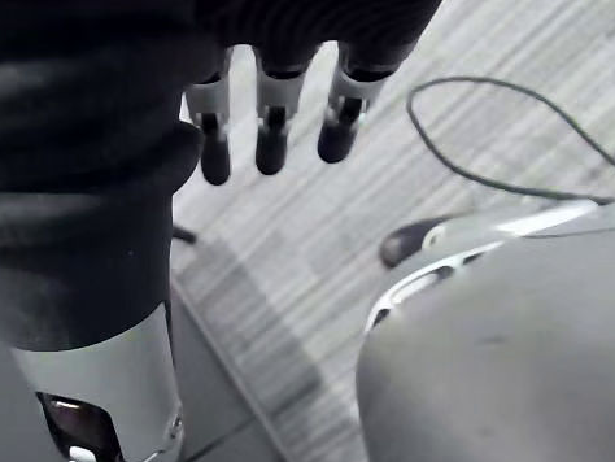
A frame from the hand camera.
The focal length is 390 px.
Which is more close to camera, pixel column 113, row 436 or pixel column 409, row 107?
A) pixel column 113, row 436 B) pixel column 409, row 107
A
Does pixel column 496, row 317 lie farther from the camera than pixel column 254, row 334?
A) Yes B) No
B
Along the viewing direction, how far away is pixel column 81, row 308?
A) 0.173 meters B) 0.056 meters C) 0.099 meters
B
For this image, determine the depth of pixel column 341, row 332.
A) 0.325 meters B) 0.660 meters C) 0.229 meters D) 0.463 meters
B
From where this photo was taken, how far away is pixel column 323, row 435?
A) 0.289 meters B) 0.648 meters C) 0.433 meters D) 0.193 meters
B
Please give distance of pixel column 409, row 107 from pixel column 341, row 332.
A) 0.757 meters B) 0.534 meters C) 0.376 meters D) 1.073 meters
C
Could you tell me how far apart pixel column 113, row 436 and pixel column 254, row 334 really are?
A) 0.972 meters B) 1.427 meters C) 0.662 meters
C
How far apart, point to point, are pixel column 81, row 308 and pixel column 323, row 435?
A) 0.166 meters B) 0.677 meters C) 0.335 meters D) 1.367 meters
B
